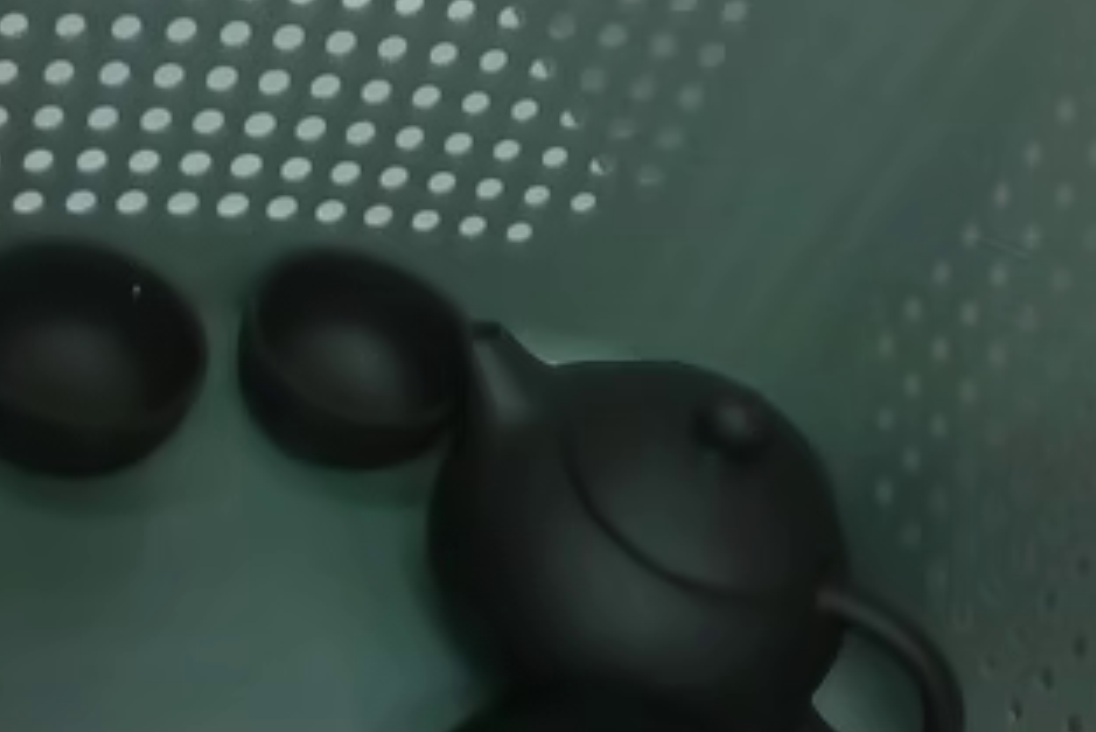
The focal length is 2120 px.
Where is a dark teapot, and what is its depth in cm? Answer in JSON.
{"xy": [635, 534], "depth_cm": 37.8}
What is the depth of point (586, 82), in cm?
41.1
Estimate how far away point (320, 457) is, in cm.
42.0
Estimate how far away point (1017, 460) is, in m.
0.397
